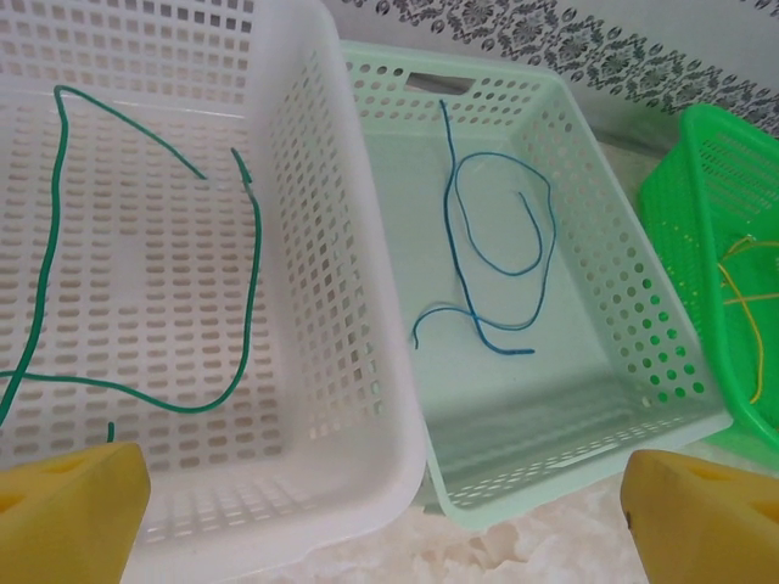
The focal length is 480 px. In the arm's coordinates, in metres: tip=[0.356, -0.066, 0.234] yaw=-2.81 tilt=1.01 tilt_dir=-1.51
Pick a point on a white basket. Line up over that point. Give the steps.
White basket: at (309, 459)
Spot straight below the gripper: (265, 512)
Offset right in the image ≈ 0.037 m
Offset up in the image ≈ 0.036 m
Image right, in the arm's axes = (cos(yaw), sin(yaw)) = (cos(-2.81), sin(-2.81)) = (-0.946, -0.326)
Image up, in the arm's axes = (-sin(yaw), cos(yaw)) = (0.326, -0.946)
Move = offset right · image right + offset up · image up = 0.037 · (-0.946, -0.326) + 0.036 · (0.326, -0.946) = (-0.023, -0.046) m
Target = tip + move = (0.356, -0.066) + (-0.023, -0.046) = (0.333, -0.112) m
Length of the move = √((-0.023)² + (-0.046)²) = 0.051 m
Lined up before moving (within 0.02 m)? 0.051 ≥ 0.02, so no
